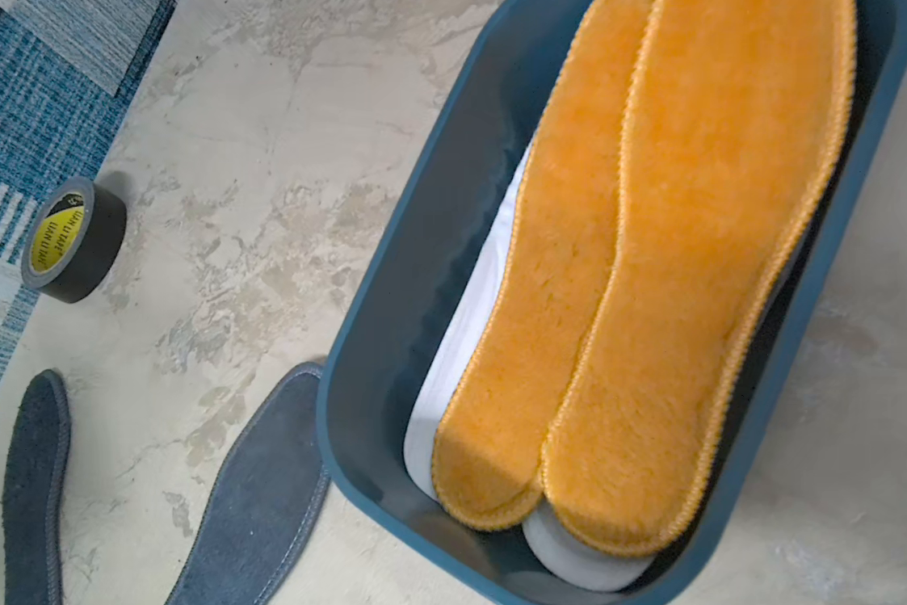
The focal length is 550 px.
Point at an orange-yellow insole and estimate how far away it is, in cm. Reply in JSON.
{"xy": [745, 77], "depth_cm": 20.3}
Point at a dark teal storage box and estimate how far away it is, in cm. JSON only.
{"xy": [411, 290], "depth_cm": 26.2}
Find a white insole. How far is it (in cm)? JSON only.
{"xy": [599, 573], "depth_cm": 20.9}
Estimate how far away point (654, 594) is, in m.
0.157
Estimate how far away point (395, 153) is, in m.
0.359
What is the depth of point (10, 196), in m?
0.573
